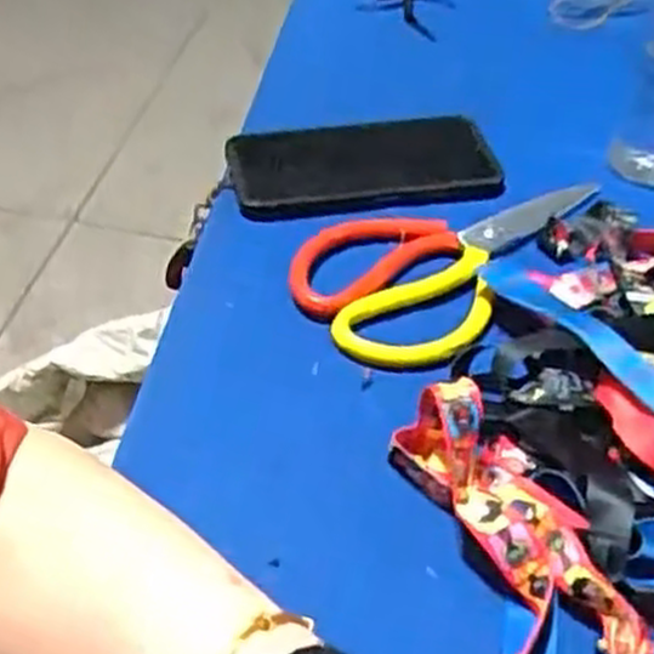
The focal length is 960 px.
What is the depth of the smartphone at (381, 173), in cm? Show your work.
Edge pixels: (227, 182), (497, 158)
Real size across the view ≈ 17.4 cm
Size in pixels = √((497 − 227)² + (182 − 158)²) = 271 px
Distance = focal length × real size / size in pixels = 960 × 17.4 / 271 = 61.6 cm
